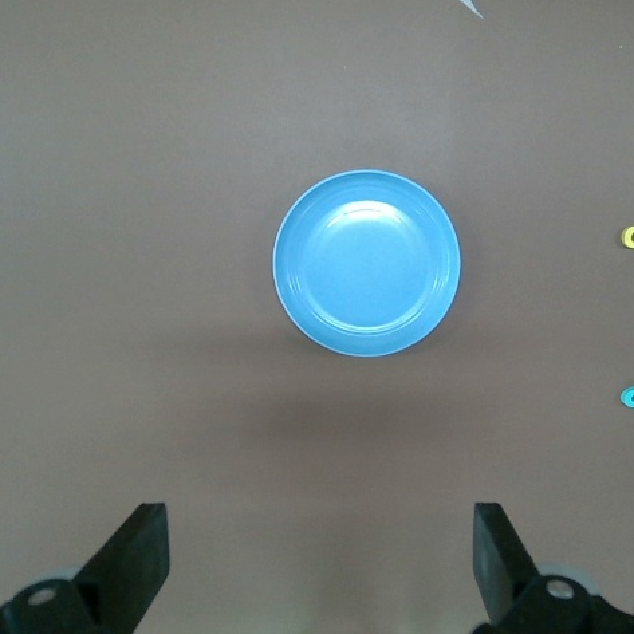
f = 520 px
Depth-wise, along the approach, the blue plate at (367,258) lies in front of the fingers by 16 inches.
To point right at the blue plate, I need to shift 1 inch to the right and 4 inches up.
